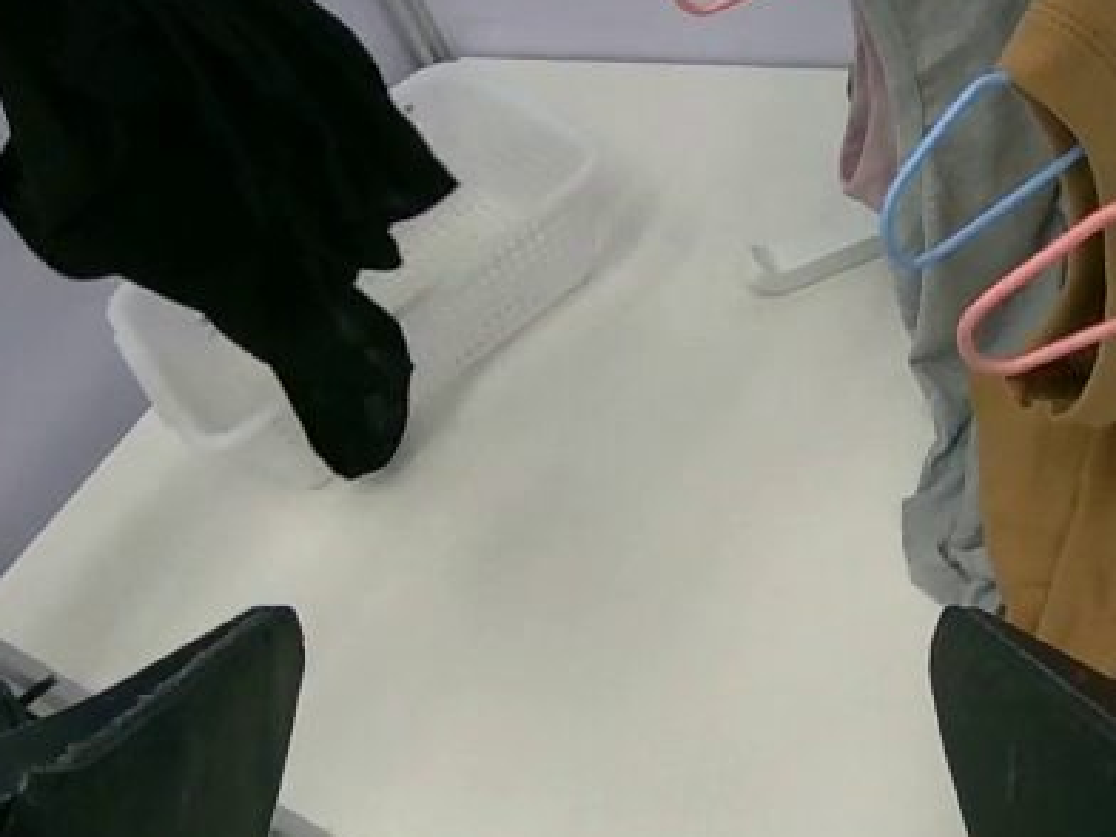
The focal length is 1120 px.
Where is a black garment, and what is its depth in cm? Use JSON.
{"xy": [212, 152], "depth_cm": 55.1}
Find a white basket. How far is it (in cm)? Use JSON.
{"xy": [530, 223], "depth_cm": 75.4}
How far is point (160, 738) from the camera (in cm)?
10.4
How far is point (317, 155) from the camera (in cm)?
59.7
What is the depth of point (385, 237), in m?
0.658
